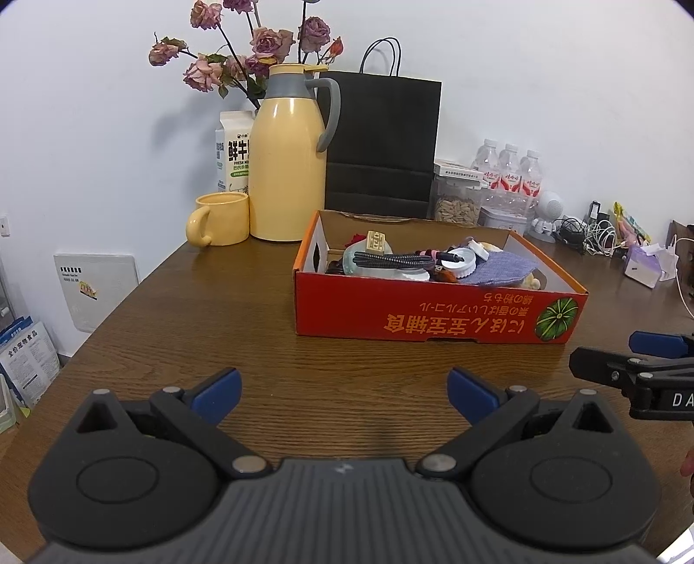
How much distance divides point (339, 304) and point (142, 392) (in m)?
0.199

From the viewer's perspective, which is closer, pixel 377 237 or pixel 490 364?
pixel 490 364

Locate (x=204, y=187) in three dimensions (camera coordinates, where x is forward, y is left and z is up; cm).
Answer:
(76.1, 36.5, 26.7)

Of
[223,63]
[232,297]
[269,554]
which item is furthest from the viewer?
[223,63]

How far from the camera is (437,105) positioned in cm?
56.3

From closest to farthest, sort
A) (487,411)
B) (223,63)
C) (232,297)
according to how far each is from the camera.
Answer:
(487,411), (232,297), (223,63)

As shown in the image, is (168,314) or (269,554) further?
(168,314)

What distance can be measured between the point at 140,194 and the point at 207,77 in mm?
475

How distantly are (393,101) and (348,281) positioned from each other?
482 millimetres

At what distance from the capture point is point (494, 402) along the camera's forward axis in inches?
3.79

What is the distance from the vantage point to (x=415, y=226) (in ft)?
1.630

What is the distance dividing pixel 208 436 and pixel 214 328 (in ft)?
0.910

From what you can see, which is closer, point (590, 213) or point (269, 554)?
point (269, 554)

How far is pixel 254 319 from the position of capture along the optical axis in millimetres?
344

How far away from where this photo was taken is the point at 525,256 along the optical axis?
445 millimetres

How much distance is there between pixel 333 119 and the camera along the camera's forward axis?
46.3 cm

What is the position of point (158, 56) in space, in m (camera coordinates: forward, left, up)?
(0.443, 0.376, 0.470)

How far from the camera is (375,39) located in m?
0.591

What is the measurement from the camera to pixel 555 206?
70.0 cm

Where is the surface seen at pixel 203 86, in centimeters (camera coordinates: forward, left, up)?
(45.4, 25.2, 36.1)

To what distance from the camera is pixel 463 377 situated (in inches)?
4.85

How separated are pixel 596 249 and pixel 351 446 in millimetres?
907

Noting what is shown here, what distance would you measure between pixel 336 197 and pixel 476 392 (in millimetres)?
608
